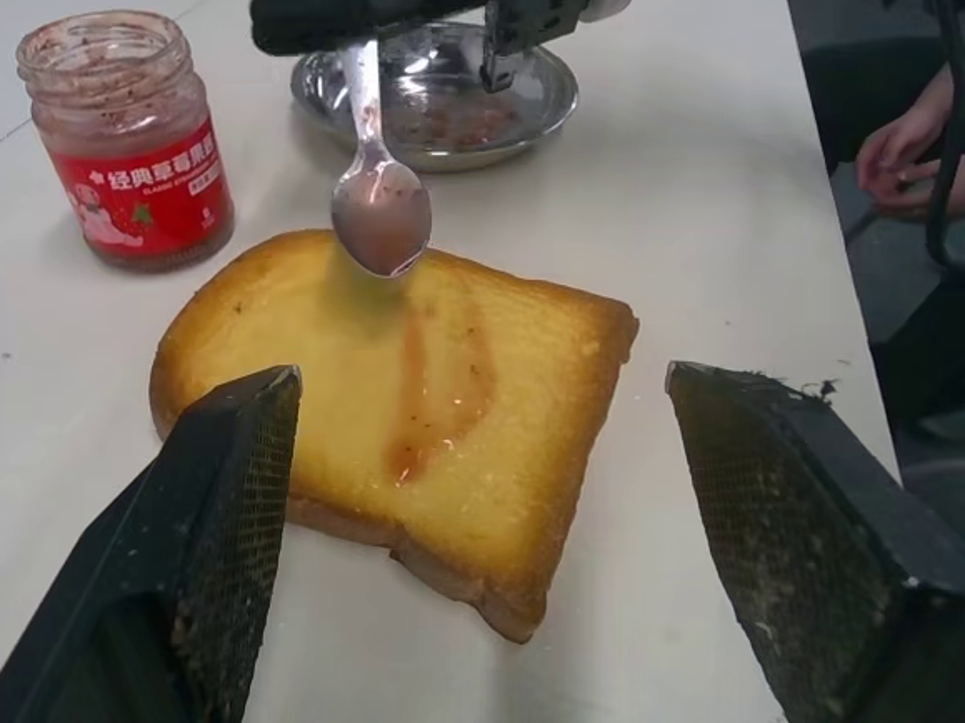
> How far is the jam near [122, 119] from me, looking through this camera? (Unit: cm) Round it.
21
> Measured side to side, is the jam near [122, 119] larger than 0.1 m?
No
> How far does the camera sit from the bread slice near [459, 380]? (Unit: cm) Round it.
19
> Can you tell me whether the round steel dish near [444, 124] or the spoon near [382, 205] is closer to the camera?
spoon
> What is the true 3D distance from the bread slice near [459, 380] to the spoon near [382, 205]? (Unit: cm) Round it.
5
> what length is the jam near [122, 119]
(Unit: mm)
91
